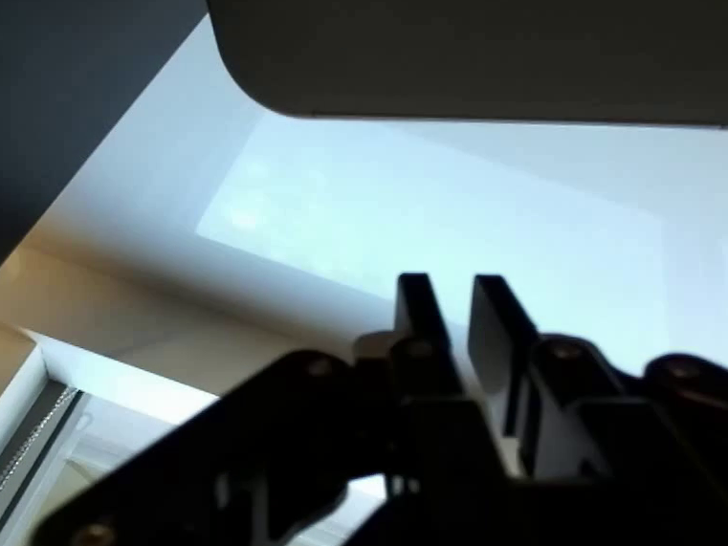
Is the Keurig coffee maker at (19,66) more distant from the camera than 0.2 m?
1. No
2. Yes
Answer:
2. Yes
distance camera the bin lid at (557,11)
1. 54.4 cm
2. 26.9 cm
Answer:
2. 26.9 cm
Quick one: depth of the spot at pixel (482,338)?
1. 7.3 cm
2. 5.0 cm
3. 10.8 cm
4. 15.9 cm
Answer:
4. 15.9 cm
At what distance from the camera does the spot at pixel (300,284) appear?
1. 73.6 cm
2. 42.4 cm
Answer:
1. 73.6 cm
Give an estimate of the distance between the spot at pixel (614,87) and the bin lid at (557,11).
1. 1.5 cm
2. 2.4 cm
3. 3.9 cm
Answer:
3. 3.9 cm
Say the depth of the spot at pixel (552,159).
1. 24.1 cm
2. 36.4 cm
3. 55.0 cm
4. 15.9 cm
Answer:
3. 55.0 cm
